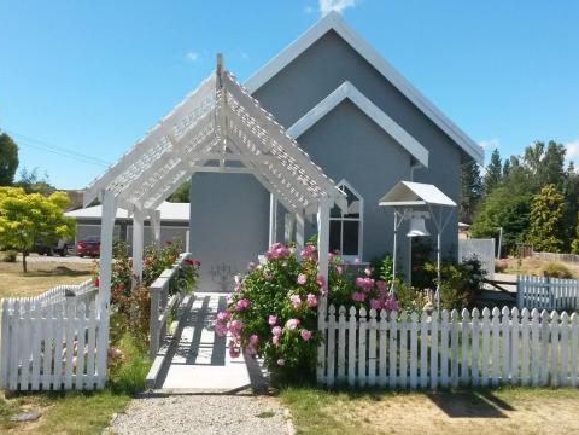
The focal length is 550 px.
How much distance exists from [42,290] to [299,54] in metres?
10.7

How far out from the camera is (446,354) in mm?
7426

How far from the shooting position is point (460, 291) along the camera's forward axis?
13.2m

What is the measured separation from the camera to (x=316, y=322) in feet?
23.9

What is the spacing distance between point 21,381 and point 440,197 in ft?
24.7

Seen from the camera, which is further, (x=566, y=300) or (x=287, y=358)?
(x=566, y=300)

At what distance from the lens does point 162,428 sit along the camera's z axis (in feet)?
18.3

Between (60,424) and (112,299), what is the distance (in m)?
4.17

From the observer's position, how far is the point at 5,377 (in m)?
6.60

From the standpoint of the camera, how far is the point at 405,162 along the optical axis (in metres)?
13.7

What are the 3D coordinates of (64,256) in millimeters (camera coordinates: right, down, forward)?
(-14941, 2600, 36494)

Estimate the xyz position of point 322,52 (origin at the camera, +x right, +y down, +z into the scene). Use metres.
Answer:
(0.97, -4.84, 16.29)

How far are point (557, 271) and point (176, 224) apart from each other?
73.7ft

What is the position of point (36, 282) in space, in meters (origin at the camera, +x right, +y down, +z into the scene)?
(-9.17, 2.34, 19.92)

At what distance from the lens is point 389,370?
24.9ft

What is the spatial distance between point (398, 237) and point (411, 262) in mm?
954

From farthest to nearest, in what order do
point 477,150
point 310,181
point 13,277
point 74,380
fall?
point 13,277
point 477,150
point 310,181
point 74,380

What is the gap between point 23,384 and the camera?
6.62m

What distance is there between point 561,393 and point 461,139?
10.00 m

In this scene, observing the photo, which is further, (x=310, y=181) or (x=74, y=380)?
(x=310, y=181)

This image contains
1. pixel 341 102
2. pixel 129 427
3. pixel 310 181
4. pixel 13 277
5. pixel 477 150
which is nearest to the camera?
pixel 129 427

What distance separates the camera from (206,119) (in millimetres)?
8165
